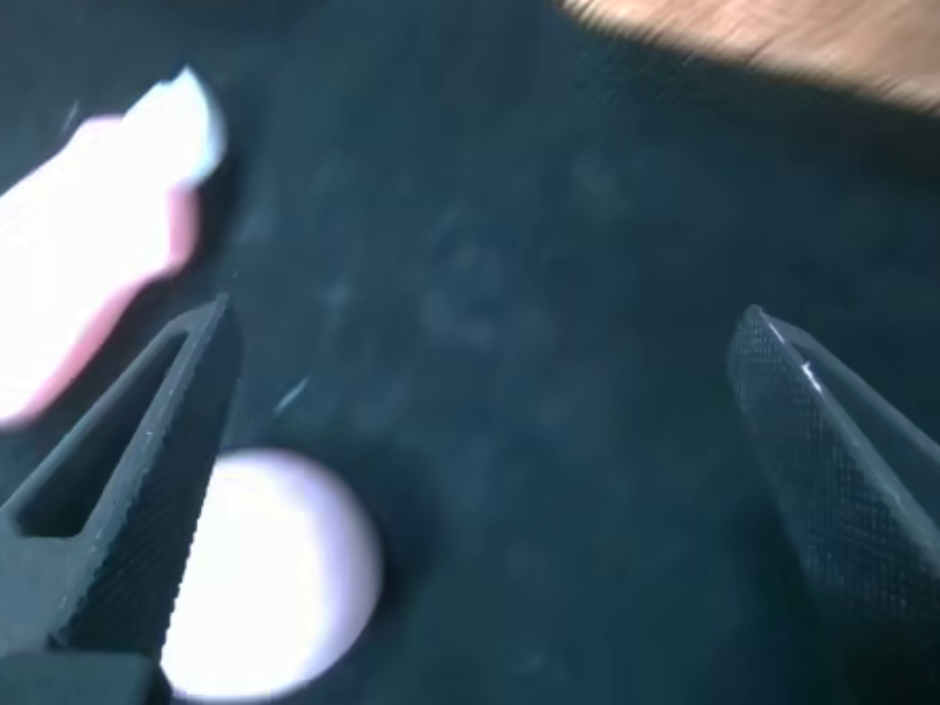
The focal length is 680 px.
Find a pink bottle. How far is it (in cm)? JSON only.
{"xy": [40, 269], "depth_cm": 20.4}
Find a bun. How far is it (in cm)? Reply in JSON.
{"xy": [269, 584], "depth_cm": 17.7}
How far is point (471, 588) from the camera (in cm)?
20.8
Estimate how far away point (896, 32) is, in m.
0.173
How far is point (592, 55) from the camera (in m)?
0.210
